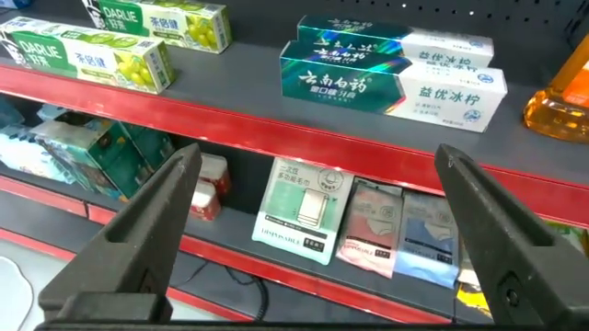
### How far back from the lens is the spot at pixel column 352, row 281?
62.2 cm

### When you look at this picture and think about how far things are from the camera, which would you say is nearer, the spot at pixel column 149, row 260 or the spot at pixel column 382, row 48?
the spot at pixel column 149, row 260

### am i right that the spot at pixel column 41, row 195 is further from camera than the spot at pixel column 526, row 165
yes

